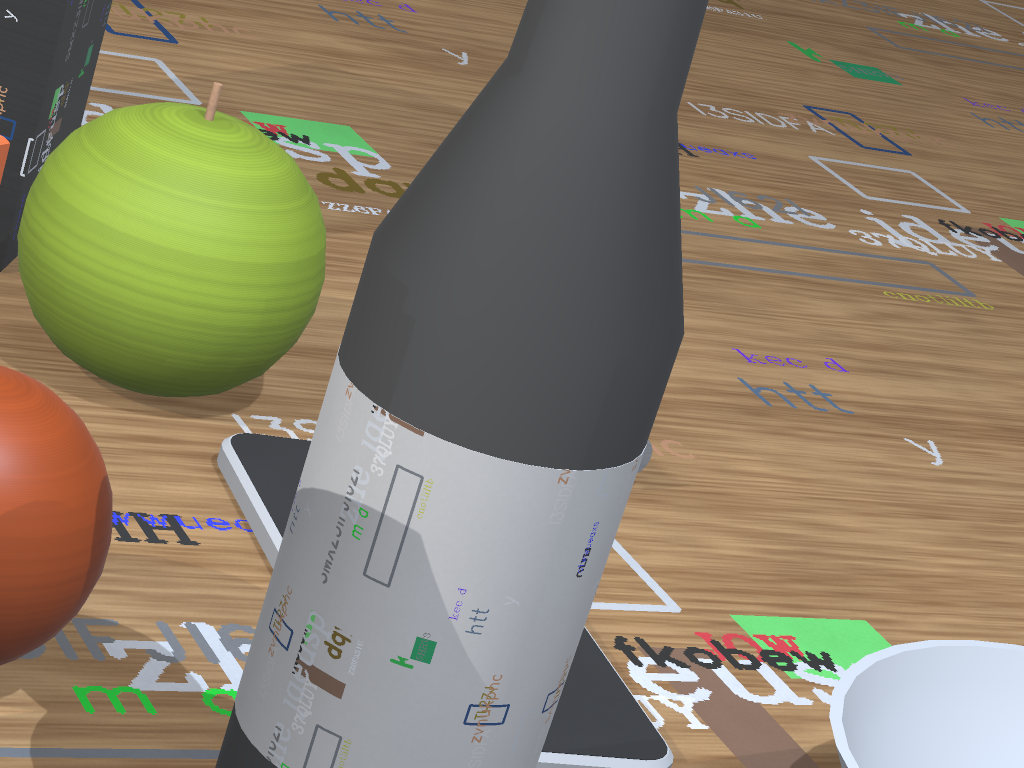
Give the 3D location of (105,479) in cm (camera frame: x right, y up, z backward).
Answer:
(-8.6, -2.0, -59.0)

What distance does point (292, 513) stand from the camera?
523 millimetres

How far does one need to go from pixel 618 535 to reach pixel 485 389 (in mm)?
294

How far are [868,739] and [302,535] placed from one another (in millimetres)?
191

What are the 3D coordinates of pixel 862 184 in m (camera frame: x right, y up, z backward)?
(0.153, 0.087, -1.212)

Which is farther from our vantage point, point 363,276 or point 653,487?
point 653,487

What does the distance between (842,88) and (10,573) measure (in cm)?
87.1

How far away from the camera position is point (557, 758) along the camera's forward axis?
0.628 m

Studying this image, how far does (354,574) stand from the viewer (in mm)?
504

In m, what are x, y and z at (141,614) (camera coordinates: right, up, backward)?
(-0.086, -0.054, -0.648)

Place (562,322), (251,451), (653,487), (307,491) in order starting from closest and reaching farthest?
1. (562,322)
2. (307,491)
3. (251,451)
4. (653,487)

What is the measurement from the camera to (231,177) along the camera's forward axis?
0.733 m

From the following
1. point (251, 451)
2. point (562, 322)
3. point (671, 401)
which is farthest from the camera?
point (671, 401)

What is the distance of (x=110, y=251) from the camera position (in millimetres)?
724

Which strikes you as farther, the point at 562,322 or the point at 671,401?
the point at 671,401

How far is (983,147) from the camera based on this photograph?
1347 millimetres

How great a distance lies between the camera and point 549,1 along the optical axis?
18.99 inches

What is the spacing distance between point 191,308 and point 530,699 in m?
0.240

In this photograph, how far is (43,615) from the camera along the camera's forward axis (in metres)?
0.576

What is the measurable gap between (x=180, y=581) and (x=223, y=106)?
399 millimetres

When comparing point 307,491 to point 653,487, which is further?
point 653,487

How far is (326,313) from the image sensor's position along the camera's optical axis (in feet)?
2.849

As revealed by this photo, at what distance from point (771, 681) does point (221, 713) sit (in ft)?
0.542
